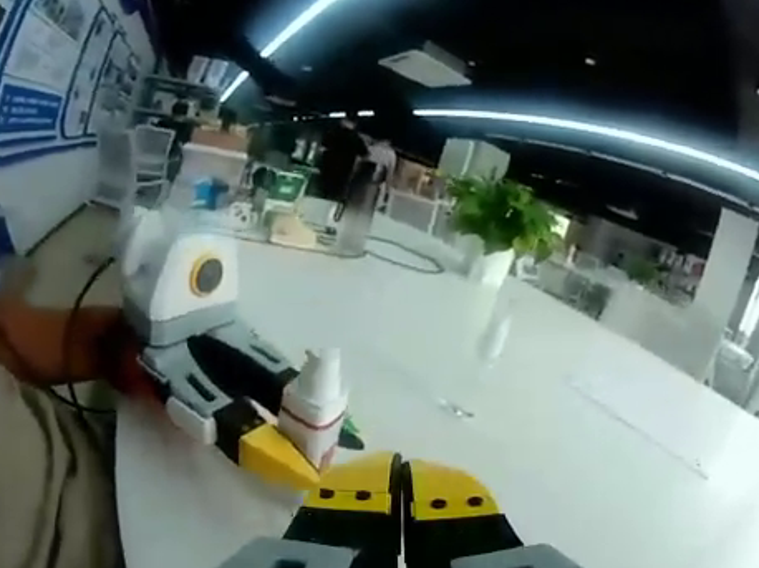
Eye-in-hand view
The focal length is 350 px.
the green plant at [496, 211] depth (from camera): 89.7cm.
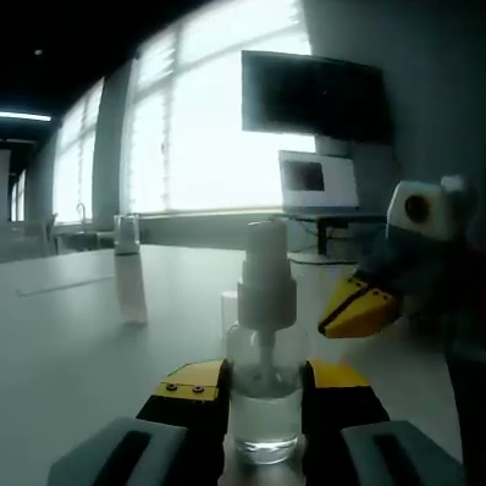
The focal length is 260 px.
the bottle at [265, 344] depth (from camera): 8.8cm.
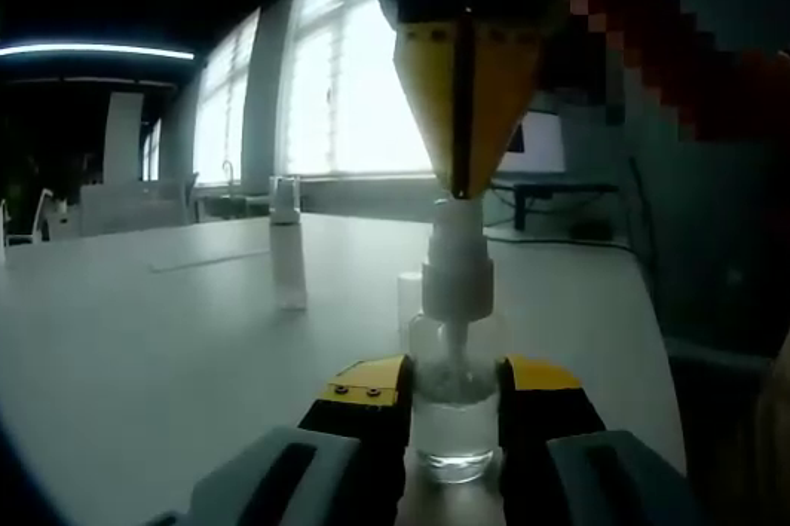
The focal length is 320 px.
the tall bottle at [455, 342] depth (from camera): 9.0cm.
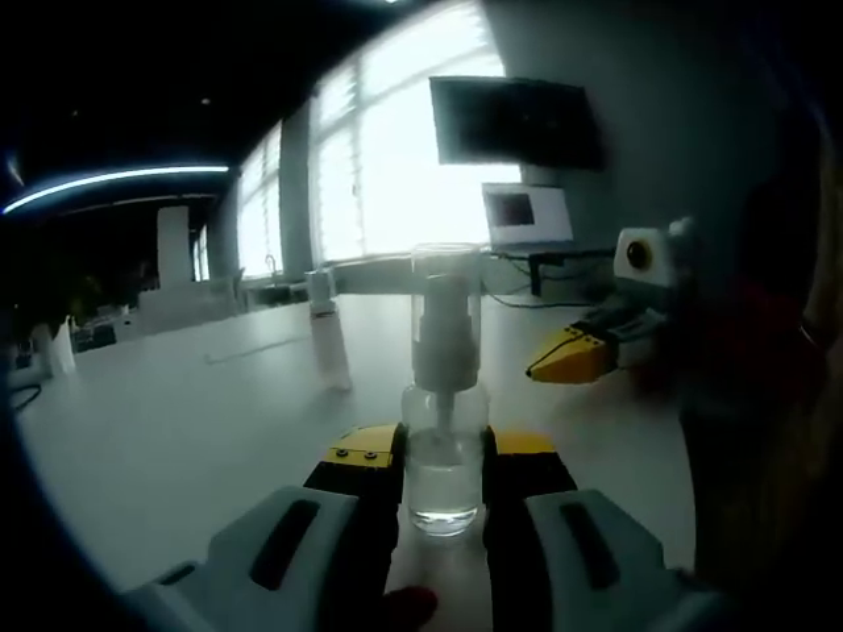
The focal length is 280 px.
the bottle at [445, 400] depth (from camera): 8.7cm.
